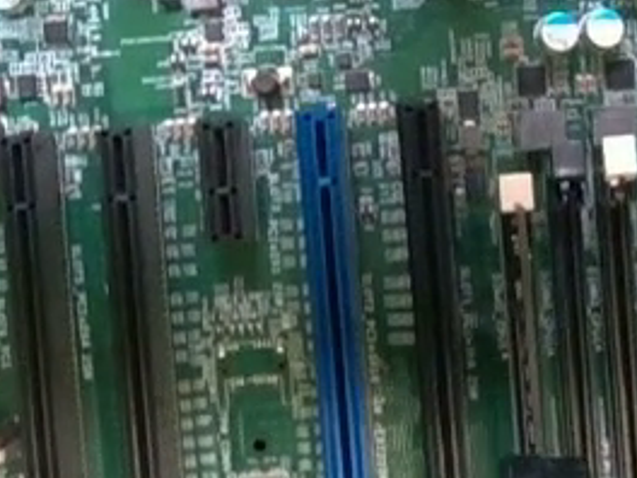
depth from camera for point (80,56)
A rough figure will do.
0.21m

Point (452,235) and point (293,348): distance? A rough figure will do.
0.04m

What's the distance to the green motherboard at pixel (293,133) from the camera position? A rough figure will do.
0.20m

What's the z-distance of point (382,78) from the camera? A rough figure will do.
0.20m

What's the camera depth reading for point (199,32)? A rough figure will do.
0.20m

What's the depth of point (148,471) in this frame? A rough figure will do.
0.21m

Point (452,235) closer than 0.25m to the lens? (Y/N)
Y

